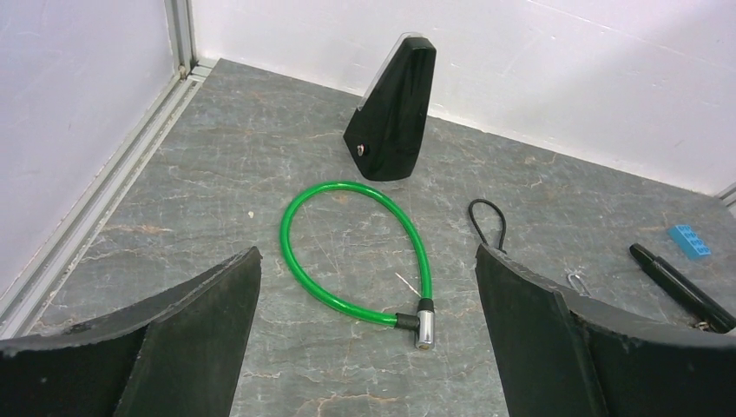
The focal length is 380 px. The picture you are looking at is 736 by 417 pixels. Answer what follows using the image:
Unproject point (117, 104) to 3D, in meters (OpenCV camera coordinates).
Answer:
(-0.361, -0.149, 0.524)

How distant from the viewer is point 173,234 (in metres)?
0.434

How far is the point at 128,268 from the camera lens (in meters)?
0.397

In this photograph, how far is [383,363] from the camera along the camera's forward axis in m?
0.405

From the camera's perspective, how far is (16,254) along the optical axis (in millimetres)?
399

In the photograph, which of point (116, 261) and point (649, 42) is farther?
point (649, 42)

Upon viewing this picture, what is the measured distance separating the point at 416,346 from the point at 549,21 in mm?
551

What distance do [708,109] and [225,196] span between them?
87.5cm

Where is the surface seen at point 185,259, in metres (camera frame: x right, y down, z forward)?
(-0.212, 0.055, 0.420)

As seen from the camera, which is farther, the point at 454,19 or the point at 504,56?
the point at 504,56

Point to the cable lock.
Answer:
[285,233]

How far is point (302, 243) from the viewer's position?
0.474m

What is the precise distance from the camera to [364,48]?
65.6 cm

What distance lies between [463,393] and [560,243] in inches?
12.43

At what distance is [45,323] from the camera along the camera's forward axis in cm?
34.6

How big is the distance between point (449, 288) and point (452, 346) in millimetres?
76

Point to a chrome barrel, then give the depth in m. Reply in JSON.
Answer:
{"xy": [423, 321], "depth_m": 0.429}

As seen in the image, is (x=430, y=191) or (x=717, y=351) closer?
(x=717, y=351)

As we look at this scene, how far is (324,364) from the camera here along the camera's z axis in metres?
0.389
